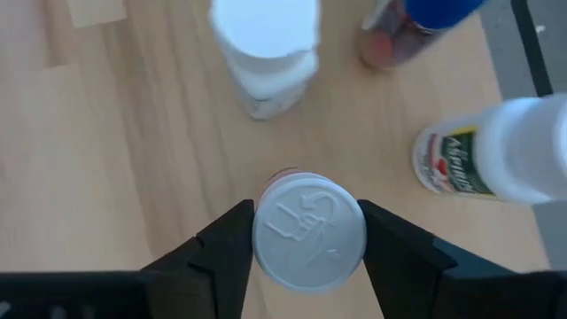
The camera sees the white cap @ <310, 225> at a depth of 9cm.
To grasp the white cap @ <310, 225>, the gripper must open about 4cm.
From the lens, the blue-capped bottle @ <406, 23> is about 14cm away.
